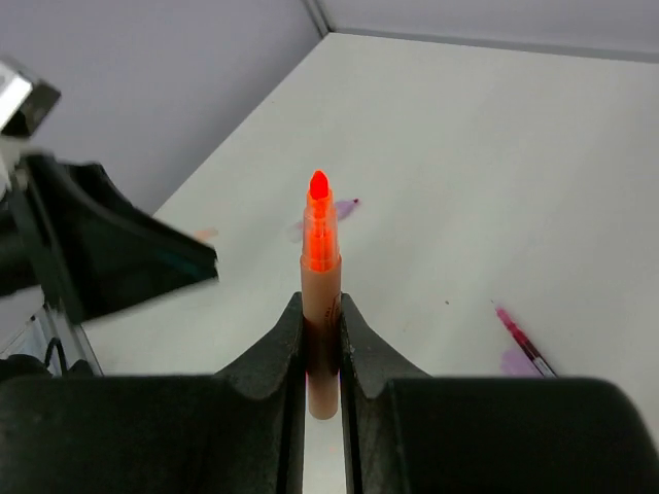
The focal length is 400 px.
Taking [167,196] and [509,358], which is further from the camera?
[167,196]

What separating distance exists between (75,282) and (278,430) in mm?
215

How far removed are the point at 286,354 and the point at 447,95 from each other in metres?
0.553

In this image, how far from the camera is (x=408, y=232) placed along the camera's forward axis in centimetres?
46.1

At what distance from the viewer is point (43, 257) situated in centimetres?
21.6

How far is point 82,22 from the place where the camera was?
0.594 meters

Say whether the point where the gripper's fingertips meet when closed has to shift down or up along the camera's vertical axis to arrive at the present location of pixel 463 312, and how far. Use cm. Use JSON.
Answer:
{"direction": "down", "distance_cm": 4.1}

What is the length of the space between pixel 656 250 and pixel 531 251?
0.313 ft

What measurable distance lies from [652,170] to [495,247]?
0.159 m

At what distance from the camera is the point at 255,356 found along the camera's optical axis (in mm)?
90

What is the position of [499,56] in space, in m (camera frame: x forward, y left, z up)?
(0.554, -0.239, 0.267)

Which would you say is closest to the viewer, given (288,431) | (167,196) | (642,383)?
(288,431)

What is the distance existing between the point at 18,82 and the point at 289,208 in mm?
366

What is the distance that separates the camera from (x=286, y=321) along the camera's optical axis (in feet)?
0.376

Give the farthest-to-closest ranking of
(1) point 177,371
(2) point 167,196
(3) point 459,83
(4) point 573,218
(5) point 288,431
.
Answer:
(2) point 167,196, (3) point 459,83, (1) point 177,371, (4) point 573,218, (5) point 288,431

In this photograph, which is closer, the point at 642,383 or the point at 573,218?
the point at 642,383

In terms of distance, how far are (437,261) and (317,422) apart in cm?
20.2

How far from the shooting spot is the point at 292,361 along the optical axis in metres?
0.087

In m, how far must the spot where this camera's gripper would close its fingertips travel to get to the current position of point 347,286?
0.310

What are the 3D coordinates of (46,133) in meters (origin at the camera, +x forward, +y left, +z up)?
(0.621, 0.438, 0.179)

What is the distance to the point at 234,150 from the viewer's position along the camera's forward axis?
72.2 cm

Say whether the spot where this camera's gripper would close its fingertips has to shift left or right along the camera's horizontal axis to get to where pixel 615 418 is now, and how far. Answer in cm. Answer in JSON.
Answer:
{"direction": "right", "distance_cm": 2.5}

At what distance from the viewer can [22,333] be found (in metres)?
0.705

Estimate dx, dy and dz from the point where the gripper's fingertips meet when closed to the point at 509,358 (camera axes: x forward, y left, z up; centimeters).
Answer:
(18.8, -15.5, -7.3)

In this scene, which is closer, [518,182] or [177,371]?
[518,182]

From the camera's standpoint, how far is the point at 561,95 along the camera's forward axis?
18.55 inches

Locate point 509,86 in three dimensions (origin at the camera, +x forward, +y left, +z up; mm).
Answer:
(515, -235, 208)
